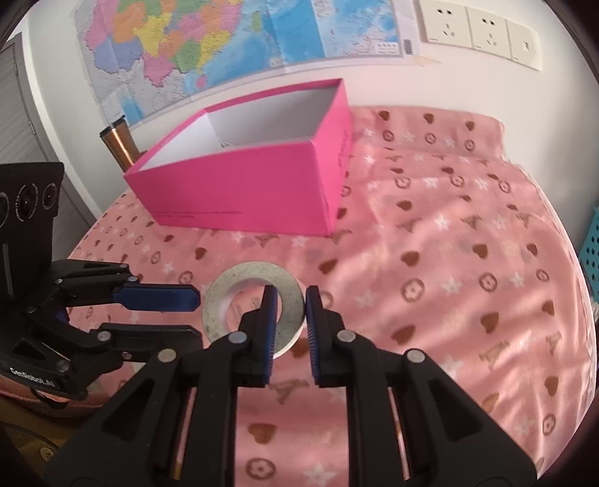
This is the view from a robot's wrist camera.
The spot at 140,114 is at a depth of 518 mm.
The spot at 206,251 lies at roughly 274 mm from the camera.
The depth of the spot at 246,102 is 388 mm.
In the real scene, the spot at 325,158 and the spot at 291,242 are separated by 98 mm, point to point.
